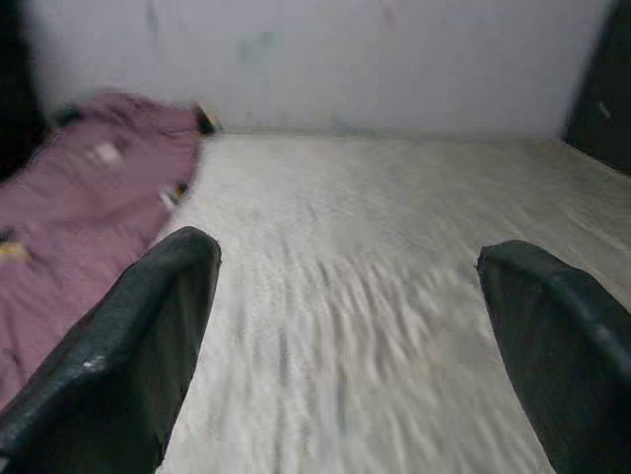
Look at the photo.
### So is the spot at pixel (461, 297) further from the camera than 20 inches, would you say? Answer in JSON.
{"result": true}

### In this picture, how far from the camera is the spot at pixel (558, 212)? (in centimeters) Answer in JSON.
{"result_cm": 101.2}

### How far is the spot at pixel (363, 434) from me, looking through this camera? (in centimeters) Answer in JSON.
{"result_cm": 48.9}

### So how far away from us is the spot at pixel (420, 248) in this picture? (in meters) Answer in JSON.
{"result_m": 0.840}

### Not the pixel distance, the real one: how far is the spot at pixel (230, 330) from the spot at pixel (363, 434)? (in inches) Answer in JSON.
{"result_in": 10.0}

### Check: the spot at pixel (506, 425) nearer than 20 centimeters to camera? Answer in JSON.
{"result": false}

